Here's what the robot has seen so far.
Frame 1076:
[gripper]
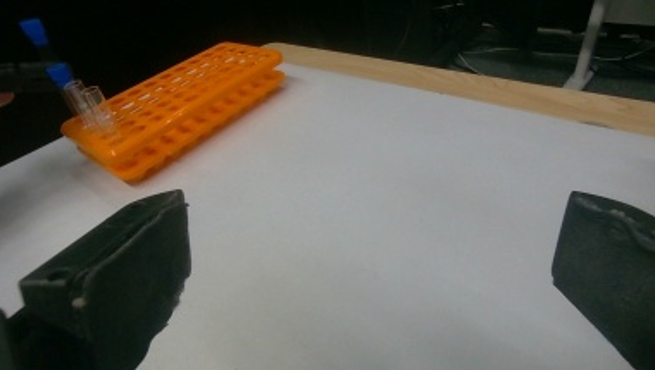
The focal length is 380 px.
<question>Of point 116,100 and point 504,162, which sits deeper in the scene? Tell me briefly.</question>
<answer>My answer is point 116,100.</answer>
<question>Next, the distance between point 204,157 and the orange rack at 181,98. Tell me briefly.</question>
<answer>Roughly 0.072 metres in a straight line.</answer>
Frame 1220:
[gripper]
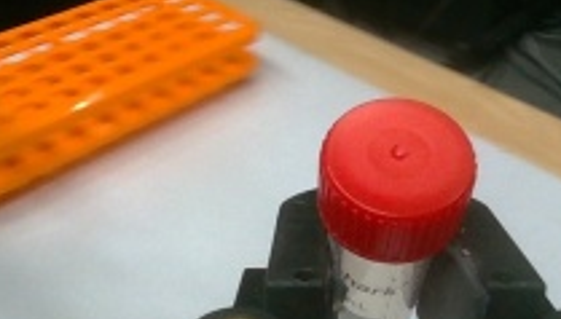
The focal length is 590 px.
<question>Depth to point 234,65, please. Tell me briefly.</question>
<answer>0.457 metres, roughly.</answer>
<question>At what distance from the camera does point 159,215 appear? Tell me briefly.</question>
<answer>0.359 metres.</answer>
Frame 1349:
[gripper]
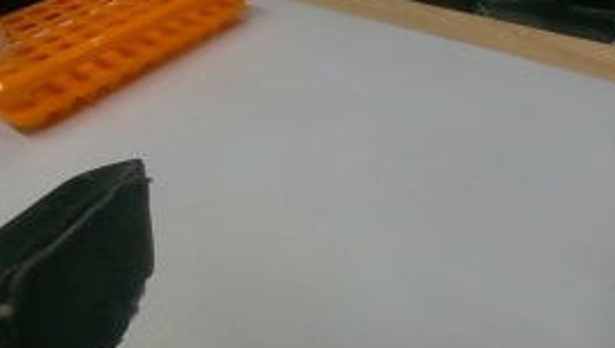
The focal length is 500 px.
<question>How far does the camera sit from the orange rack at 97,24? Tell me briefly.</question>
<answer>I'd say 0.416 metres.</answer>
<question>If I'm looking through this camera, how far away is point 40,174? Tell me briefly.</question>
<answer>The depth is 0.351 metres.</answer>
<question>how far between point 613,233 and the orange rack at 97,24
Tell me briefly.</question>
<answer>I'd say 0.401 metres.</answer>
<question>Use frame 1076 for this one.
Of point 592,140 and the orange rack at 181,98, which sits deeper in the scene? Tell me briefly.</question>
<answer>That would be the orange rack at 181,98.</answer>
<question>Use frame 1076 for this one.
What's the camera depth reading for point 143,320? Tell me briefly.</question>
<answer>Its depth is about 0.070 metres.</answer>
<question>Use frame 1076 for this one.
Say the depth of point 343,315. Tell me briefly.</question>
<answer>Estimated at 0.239 metres.</answer>
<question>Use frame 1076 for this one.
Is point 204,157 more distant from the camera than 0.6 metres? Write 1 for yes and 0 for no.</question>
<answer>0</answer>
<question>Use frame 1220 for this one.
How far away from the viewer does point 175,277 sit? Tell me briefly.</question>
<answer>Point 175,277 sits about 0.320 metres away.</answer>
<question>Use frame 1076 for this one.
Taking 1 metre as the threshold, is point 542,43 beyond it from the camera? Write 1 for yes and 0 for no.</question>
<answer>1</answer>
